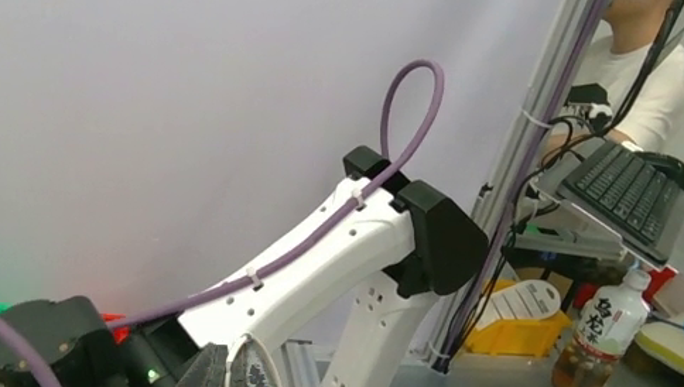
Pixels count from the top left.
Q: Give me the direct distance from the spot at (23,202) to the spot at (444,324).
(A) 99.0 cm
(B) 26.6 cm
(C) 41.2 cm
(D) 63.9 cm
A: D
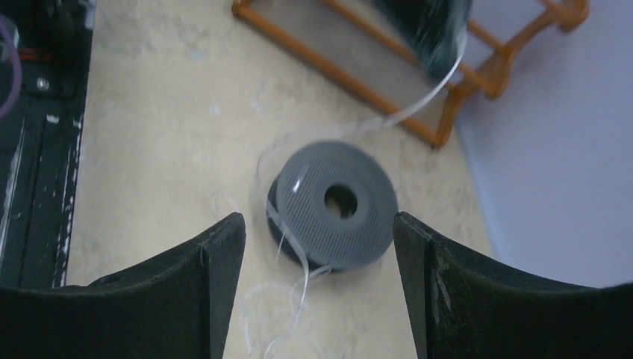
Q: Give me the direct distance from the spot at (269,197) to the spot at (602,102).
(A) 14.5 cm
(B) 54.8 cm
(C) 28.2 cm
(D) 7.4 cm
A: B
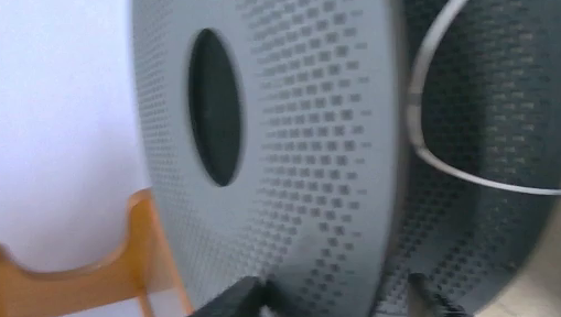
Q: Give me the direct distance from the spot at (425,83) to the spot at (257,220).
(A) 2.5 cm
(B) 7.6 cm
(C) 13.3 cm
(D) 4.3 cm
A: B
